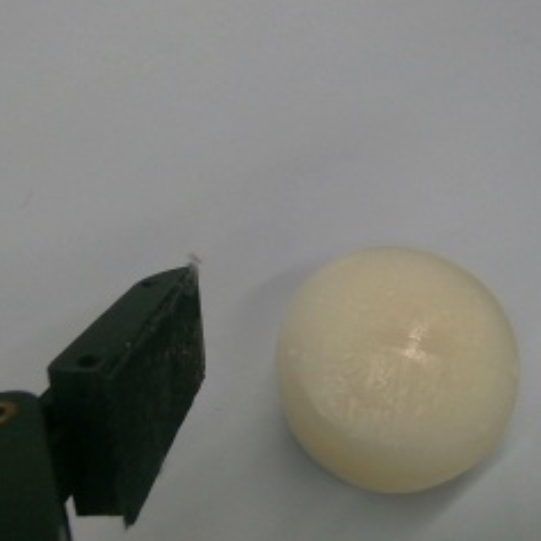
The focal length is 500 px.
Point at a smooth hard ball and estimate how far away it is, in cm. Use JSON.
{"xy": [400, 357], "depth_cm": 12.1}
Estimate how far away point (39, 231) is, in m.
0.178
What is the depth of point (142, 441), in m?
0.072
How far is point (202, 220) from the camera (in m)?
0.185
